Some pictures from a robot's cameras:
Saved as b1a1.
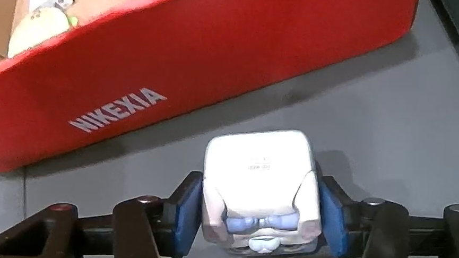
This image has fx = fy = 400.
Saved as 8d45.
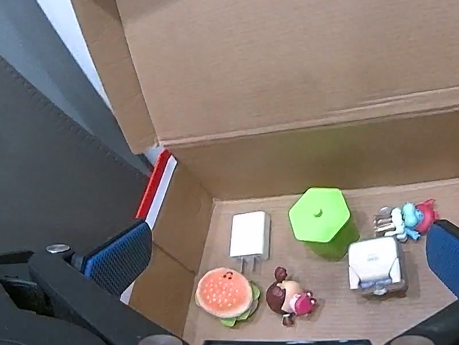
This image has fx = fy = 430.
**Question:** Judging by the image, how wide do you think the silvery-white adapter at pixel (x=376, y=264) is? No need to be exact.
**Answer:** 5 cm.

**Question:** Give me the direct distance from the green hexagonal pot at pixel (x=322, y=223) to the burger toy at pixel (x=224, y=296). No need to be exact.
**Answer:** 11 cm.

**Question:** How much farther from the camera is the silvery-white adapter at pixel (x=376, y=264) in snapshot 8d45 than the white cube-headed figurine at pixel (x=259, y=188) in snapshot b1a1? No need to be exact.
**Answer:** 20 cm.

